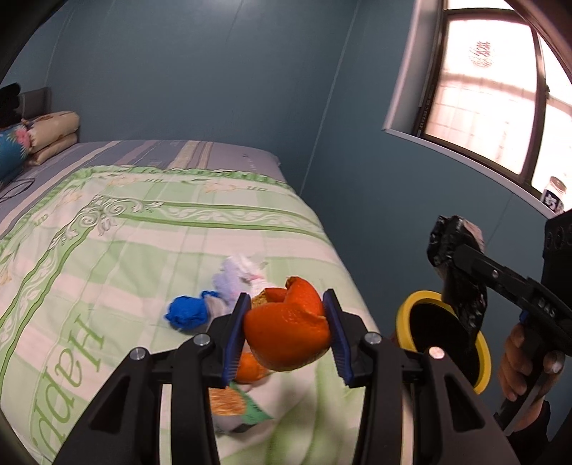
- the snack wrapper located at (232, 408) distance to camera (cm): 16.2
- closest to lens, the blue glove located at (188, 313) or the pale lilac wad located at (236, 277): blue glove
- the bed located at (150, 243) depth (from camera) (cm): 39.0
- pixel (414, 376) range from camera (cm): 6.1
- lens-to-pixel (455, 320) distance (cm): 39.0
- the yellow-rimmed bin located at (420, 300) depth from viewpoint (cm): 40.0
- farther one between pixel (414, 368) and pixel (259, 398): pixel (259, 398)
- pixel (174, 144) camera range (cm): 126.1
